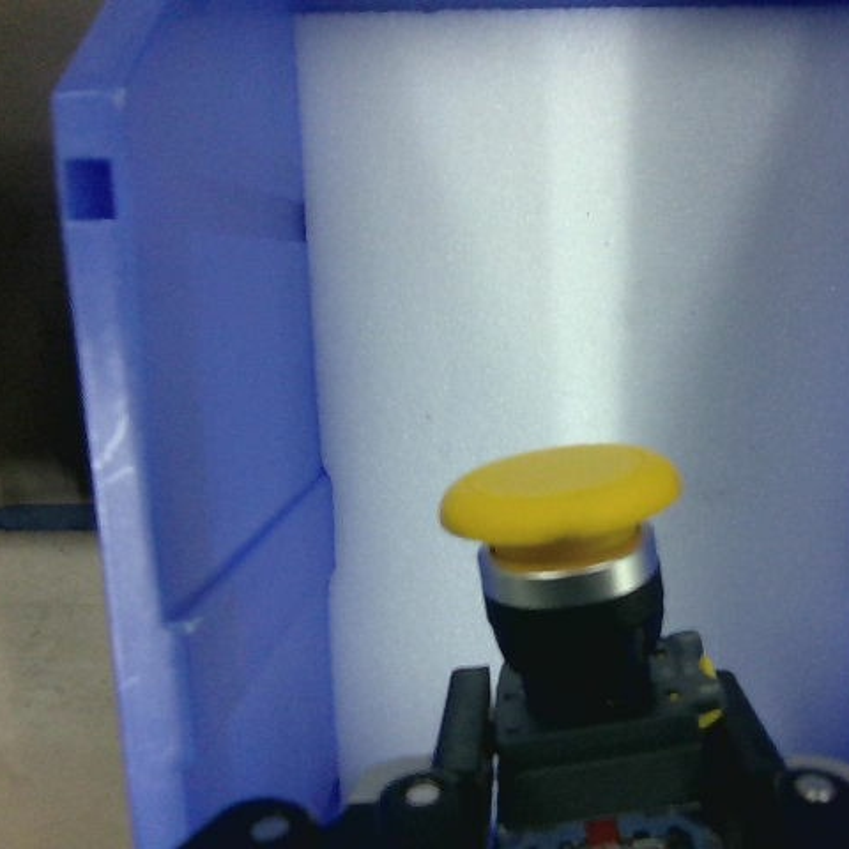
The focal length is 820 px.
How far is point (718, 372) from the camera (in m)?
0.255
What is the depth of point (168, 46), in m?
0.157
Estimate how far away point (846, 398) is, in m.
0.256
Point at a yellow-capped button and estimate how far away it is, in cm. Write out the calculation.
Pixel: (550, 504)
Endpoints: (441, 521), (679, 487)
Span in pixels = √((679 - 441)² + (521 - 487)²) = 240 px
True span ≈ 4.1 cm
Distance from the camera = focal length · true span / span in pixels = 820 · 4.1 / 240 = 14.0 cm
